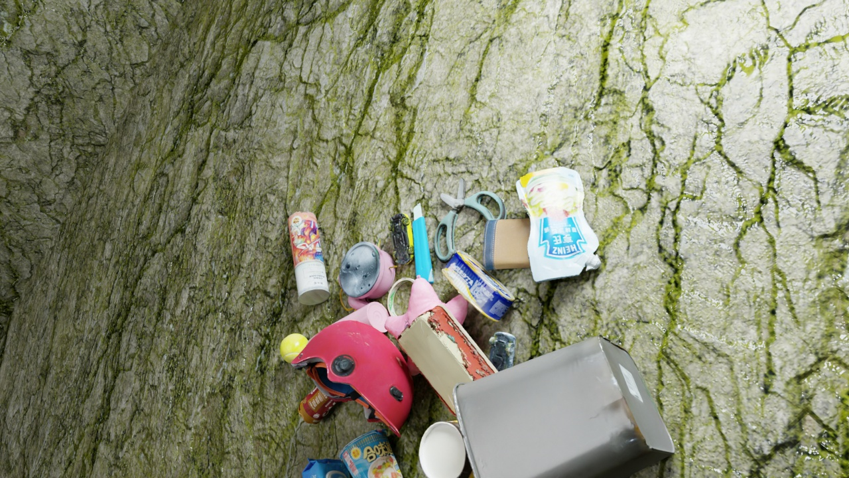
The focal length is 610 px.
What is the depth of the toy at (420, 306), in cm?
109.7
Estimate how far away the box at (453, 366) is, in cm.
98.8
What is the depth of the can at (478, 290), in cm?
105.0
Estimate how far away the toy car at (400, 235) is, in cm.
123.2
